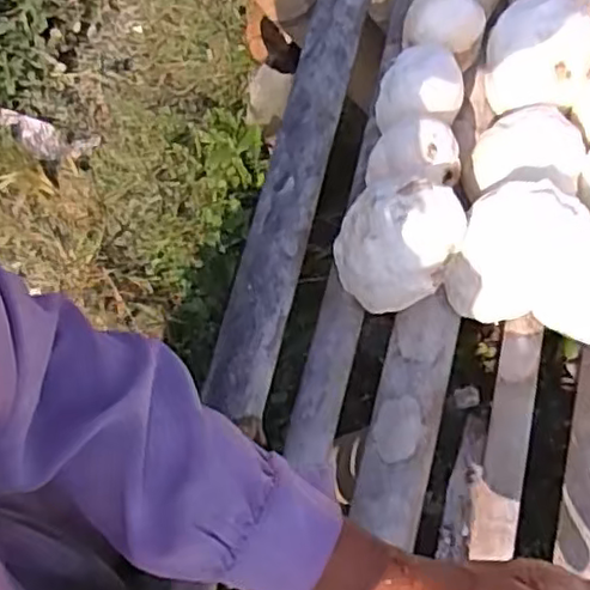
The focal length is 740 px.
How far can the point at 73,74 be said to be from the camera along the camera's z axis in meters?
1.375

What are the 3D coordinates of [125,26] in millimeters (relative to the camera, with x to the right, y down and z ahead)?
(-333, -521, 1425)

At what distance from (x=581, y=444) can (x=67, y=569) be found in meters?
0.384

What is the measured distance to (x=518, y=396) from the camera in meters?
0.559

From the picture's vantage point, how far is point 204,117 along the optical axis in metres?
1.356

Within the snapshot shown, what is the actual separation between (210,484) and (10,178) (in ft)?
3.575

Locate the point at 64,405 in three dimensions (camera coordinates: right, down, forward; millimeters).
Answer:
(-112, 53, 352)

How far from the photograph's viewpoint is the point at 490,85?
0.597m

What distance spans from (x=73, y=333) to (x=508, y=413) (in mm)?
335

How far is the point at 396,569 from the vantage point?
1.189ft

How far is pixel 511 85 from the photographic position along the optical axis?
589 mm

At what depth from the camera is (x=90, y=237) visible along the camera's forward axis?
1.283 metres

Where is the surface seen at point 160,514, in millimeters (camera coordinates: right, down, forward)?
(-66, 108, 360)

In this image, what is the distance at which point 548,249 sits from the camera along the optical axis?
0.520 meters

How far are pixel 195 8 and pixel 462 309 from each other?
3.626ft

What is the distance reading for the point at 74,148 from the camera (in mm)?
1337
